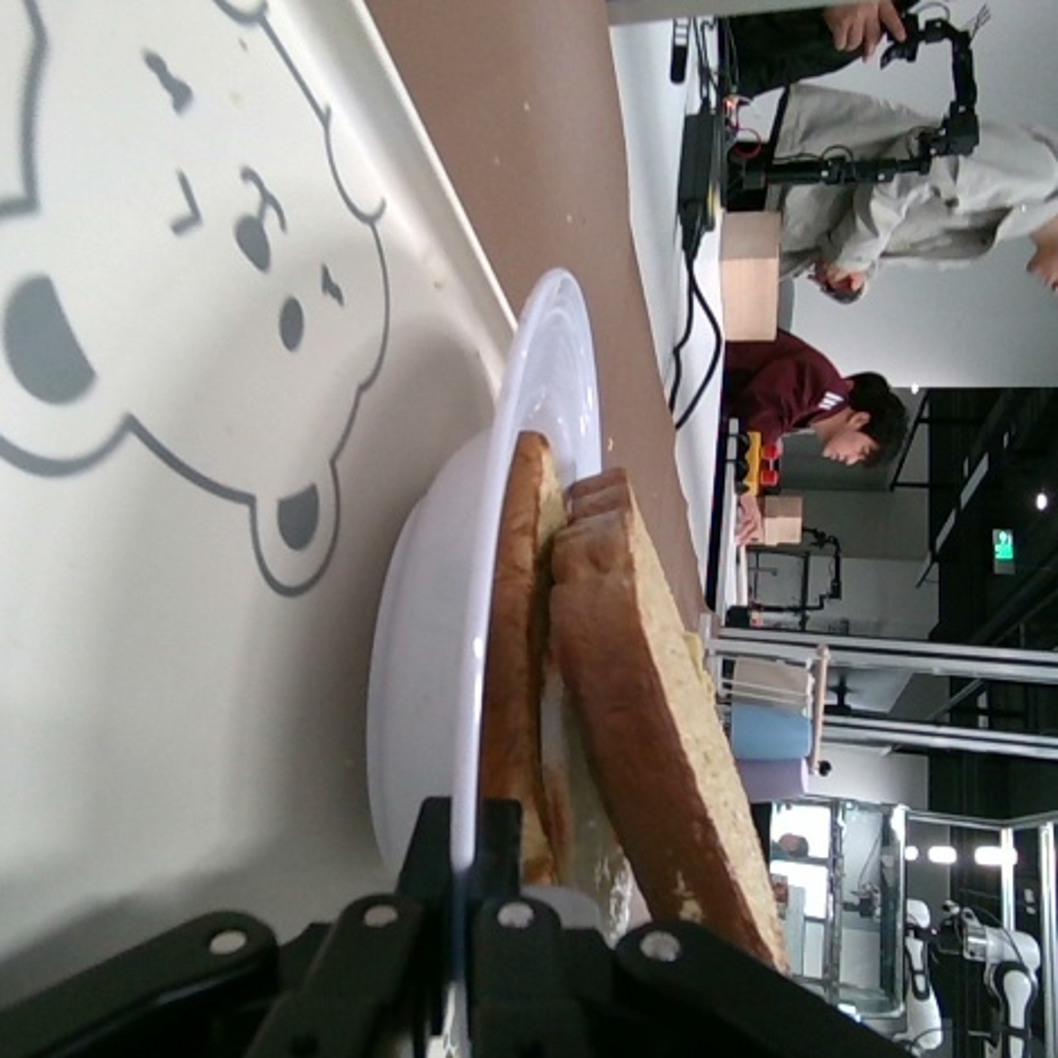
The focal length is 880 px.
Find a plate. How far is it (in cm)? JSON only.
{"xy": [431, 647], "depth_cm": 16.1}
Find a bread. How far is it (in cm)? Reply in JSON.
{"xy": [660, 755], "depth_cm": 15.7}
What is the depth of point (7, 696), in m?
0.114
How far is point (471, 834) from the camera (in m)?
0.133
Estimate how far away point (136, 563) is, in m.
0.136
